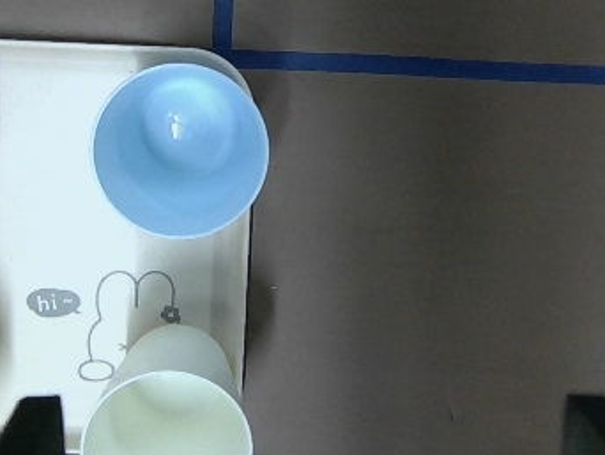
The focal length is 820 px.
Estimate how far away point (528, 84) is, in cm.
44.2
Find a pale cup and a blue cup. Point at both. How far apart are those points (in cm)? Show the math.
Pale cup: at (165, 450), depth ~ 42.9 cm
Blue cup: at (179, 153), depth ~ 43.7 cm
Gap in the image plane ~ 15.5 cm
Depth gap = 43.7 - 42.9 = 0.8 cm
Distance = sqrt(gap in the image plane**2 + depth gap**2) = sqrt(15.5**2 + 0.8**2) = 15.5 cm
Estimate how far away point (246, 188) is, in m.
0.37
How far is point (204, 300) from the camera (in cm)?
45.0
